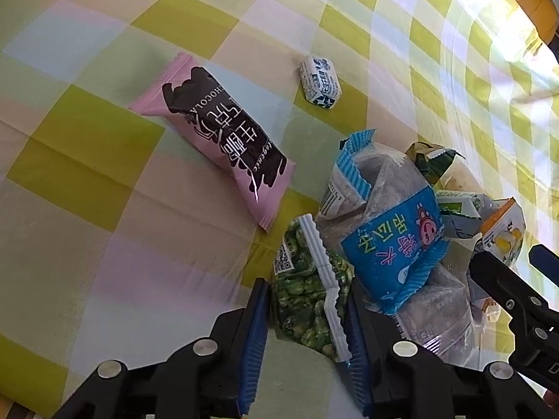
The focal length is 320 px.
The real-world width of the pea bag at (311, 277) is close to 3 cm.
